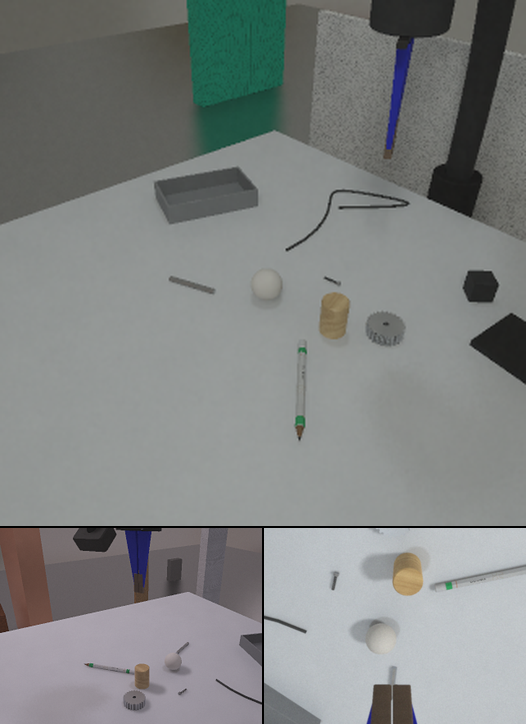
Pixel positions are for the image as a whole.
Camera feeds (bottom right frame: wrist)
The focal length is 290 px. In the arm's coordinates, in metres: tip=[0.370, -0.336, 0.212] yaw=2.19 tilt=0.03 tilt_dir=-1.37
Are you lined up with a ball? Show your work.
Ball: pixel (381, 638)
Spot straight below the gripper: (398, 541)
Gap right in the image ~ -0.021 m
Gap up in the image ~ -0.116 m
Image right, in the arm's axes = (cos(yaw), sin(yaw)) = (cos(2.19), sin(2.19)) = (-0.580, 0.814)
Image up, in the arm's axes = (-sin(yaw), cos(yaw)) = (-0.814, -0.580)
Move = gap right * image right + gap up * image up = -0.021 * (-0.580, 0.814) + (-0.116) * (-0.814, -0.580) = (0.107, 0.050) m
Target = tip + move = (0.370, -0.336) + (0.107, 0.050) = (0.477, -0.286) m
Distance to move = sqrt(0.107**2 + 0.050**2) = 0.118 m
Lined up (within 0.02 m)? 0.118 >= 0.02, so no
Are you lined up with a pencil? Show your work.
Pencil: pixel (489, 577)
Spot straight below the gripper: (398, 541)
Gap right in the image ~ 0.112 m
Gap up in the image ~ -0.041 m
Image right, in the arm's axes = (cos(yaw), sin(yaw)) = (cos(2.19), sin(2.19)) = (-0.580, 0.814)
Image up, in the arm's axes = (-sin(yaw), cos(yaw)) = (-0.814, -0.580)
Move = gap right * image right + gap up * image up = 0.112 * (-0.580, 0.814) + (-0.041) * (-0.814, -0.580) = (-0.032, 0.115) m
Target = tip + move = (0.370, -0.336) + (-0.032, 0.115) = (0.338, -0.221) m
Distance to move = sqrt((-0.032)**2 + 0.115**2) = 0.119 m
Lined up (within 0.02 m)? 0.119 >= 0.02, so no
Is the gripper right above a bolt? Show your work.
Bolt: pixel (335, 575)
Spot straight below the gripper: (398, 541)
Gap right in the image ~ -0.078 m
Gap up in the image ~ -0.041 m
Image right, in the arm's axes = (cos(yaw), sin(yaw)) = (cos(2.19), sin(2.19)) = (-0.580, 0.814)
Image up, in the arm's axes = (-sin(yaw), cos(yaw)) = (-0.814, -0.580)
Move = gap right * image right + gap up * image up = -0.078 * (-0.580, 0.814) + (-0.041) * (-0.814, -0.580) = (0.079, -0.040) m
Target = tip + move = (0.370, -0.336) + (0.079, -0.040) = (0.449, -0.376) m
Distance to move = sqrt(0.079**2 + (-0.040)**2) = 0.089 m
Lined up (within 0.02 m)? 0.089 >= 0.02, so no
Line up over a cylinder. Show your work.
Cylinder: pixel (407, 574)
Spot straight below the gripper: (398, 541)
Gap right in the image ~ 0.011 m
Gap up in the image ~ -0.021 m
Image right, in the arm's axes = (cos(yaw), sin(yaw)) = (cos(2.19), sin(2.19)) = (-0.580, 0.814)
Image up, in the arm's axes = (-sin(yaw), cos(yaw)) = (-0.814, -0.580)
Move = gap right * image right + gap up * image up = 0.011 * (-0.580, 0.814) + (-0.021) * (-0.814, -0.580) = (0.011, 0.021) m
Target = tip + move = (0.370, -0.336) + (0.011, 0.021) = (0.381, -0.315) m
Distance to move = sqrt(0.011**2 + 0.021**2) = 0.024 m
Lined up before moving (within 0.02 m)? 0.024 >= 0.02, so no
